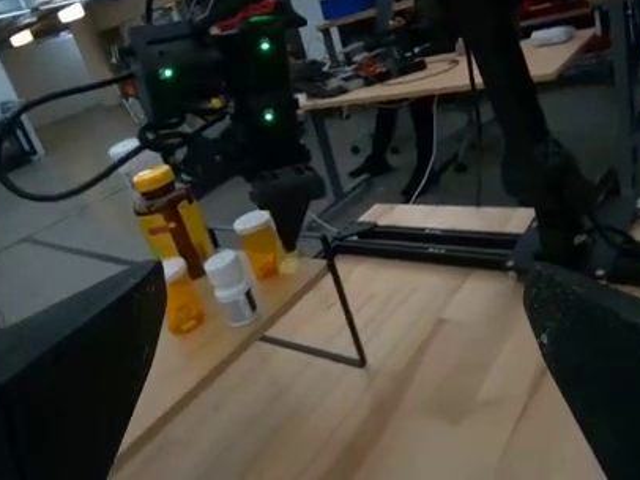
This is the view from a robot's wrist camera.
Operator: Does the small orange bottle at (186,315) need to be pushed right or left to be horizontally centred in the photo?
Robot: right
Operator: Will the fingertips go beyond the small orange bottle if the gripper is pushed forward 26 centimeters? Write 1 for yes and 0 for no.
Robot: 0
